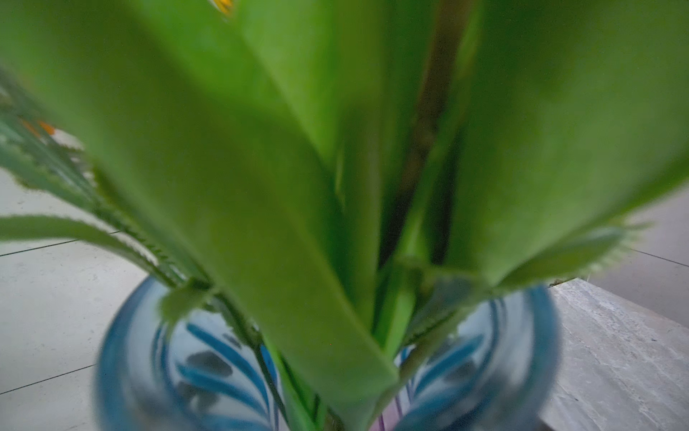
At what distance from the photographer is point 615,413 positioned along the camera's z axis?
201mm

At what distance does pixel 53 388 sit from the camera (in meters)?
0.241

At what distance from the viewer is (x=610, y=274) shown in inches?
13.67

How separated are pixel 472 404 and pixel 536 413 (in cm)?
2.0

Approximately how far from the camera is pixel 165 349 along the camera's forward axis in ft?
0.259

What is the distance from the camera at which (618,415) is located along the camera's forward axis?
20.0cm

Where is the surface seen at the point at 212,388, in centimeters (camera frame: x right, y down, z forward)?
(-4.7, 5.9, 9.0)

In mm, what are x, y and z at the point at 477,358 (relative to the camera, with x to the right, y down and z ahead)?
(55, 50, 94)

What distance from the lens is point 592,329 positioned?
27.1 centimetres

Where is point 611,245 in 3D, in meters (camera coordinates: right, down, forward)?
(0.074, 0.006, 0.065)

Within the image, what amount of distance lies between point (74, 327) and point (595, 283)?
0.626m

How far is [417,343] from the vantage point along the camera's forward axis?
7.3 centimetres

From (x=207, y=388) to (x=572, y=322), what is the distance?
382 mm

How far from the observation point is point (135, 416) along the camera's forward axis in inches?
2.55

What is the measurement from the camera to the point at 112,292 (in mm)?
227
